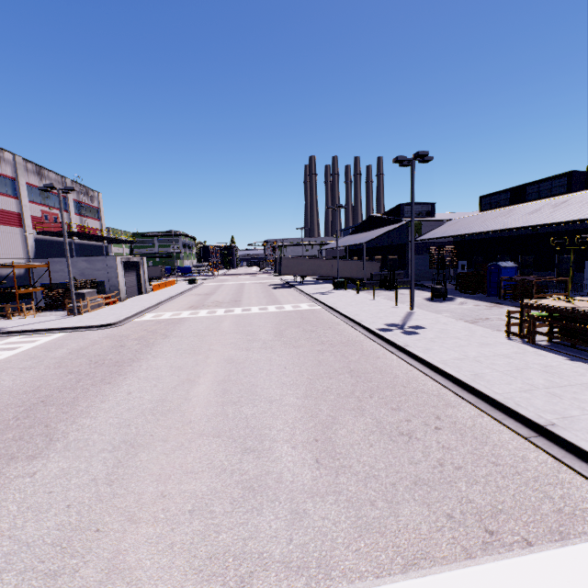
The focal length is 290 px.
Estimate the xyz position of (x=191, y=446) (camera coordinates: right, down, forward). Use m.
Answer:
(-2.30, 3.41, 6.60)

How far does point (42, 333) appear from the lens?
18.6 meters

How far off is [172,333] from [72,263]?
69.2ft

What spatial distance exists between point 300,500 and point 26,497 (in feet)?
16.3

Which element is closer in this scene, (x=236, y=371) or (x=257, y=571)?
(x=257, y=571)

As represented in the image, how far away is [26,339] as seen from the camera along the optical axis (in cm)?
1741

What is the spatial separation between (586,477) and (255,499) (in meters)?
5.82

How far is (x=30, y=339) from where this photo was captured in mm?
17344

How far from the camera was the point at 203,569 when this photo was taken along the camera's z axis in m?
3.94

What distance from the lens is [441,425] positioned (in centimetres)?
698

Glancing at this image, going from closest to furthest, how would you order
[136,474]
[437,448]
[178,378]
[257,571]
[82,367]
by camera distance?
1. [257,571]
2. [136,474]
3. [437,448]
4. [178,378]
5. [82,367]

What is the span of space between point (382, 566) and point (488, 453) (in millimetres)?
3480

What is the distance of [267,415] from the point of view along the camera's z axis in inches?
305

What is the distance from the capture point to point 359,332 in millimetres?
15844

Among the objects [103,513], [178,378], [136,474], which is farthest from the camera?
[178,378]

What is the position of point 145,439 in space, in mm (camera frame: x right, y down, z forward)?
(-3491, 3427, 6918)

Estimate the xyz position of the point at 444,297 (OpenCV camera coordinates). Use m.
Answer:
(12.23, 0.26, 23.94)

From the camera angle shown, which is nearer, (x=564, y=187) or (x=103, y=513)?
(x=103, y=513)

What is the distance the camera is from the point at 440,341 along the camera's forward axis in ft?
41.8

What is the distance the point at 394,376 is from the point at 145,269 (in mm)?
37602

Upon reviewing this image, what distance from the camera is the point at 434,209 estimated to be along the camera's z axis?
40.0 m

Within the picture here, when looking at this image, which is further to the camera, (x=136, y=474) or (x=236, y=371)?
(x=236, y=371)

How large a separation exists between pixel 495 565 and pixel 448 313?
17.1 m
